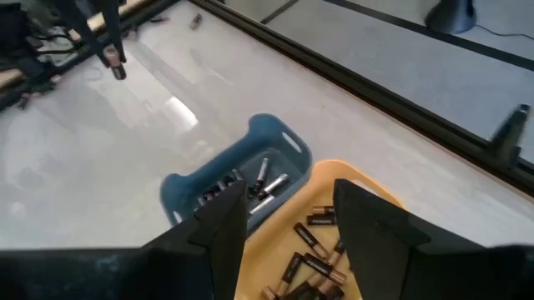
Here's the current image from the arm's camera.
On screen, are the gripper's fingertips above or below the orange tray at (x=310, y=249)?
Above
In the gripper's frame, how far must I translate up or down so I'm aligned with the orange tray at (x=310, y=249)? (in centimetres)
Down: 13.5 cm
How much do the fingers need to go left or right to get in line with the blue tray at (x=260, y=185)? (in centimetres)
Left: 1.7 cm
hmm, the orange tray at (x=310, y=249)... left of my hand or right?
Right
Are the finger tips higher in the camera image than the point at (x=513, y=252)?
Yes
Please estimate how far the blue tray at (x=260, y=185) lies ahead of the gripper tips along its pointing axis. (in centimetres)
~19.0 cm
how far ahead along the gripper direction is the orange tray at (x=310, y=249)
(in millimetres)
~124 mm
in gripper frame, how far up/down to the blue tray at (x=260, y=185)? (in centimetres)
Down: 9.7 cm
